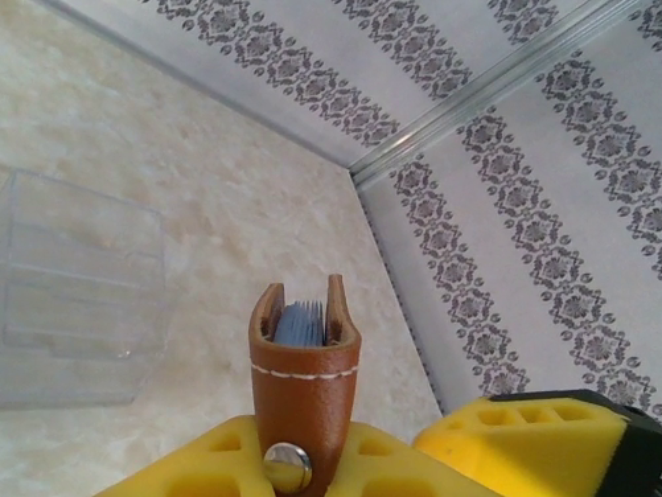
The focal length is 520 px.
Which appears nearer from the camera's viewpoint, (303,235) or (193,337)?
(193,337)

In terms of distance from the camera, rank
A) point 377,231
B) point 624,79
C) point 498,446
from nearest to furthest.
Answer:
point 498,446 → point 624,79 → point 377,231

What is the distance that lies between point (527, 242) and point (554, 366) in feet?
0.579

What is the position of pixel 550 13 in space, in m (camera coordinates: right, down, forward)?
(0.307, -0.330, 0.757)

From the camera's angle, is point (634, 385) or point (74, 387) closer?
point (74, 387)

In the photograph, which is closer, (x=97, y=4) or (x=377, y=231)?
(x=97, y=4)

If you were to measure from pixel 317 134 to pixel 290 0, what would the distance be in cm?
24.7

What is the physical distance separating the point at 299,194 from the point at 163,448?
412mm

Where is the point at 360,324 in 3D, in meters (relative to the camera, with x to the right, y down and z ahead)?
(0.035, 0.094, 0.648)

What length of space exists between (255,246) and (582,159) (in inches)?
19.18

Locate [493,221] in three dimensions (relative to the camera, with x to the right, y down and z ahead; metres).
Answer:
(0.244, -0.040, 0.802)

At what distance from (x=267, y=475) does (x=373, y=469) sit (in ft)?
0.050

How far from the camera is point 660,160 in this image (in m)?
0.691

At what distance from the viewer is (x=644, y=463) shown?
0.509ft

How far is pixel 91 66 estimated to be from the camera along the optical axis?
477mm

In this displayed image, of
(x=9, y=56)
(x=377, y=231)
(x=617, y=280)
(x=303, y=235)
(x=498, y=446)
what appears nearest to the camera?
(x=498, y=446)

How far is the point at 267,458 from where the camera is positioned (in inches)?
2.72

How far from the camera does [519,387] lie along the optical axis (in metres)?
0.730

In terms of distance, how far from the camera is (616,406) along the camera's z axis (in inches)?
6.67

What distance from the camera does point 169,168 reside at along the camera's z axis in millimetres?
496

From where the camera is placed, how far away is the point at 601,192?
0.724 meters

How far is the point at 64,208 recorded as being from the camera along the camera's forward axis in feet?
1.221

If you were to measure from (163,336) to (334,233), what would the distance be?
14.51 inches
